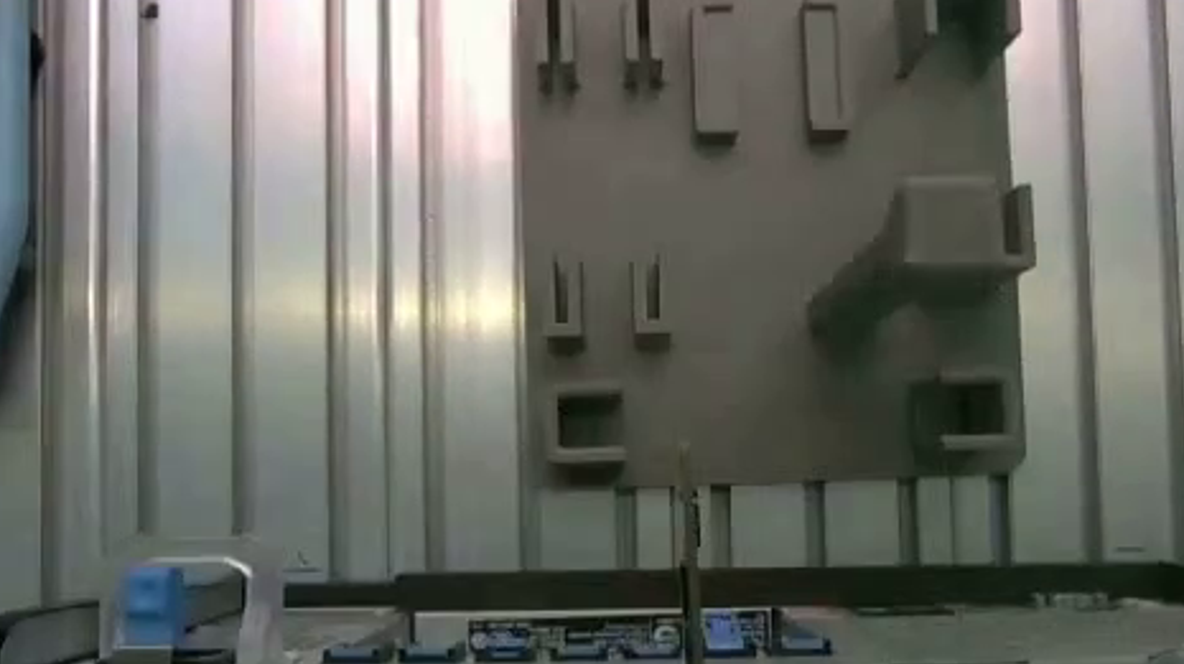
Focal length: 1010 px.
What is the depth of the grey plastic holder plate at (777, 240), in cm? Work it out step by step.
Actual size ≈ 20.0 cm
Edge pixels: (522, 231), (1026, 212)
Size in pixels = sqrt((1026 - 522)^2 + (231 - 212)^2) = 504 px
Distance = focal length * actual size / size in pixels = 1010 * 20.0 / 504 = 40.1 cm
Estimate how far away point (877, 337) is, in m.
0.42
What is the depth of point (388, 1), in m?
0.43
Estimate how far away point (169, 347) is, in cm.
41.8
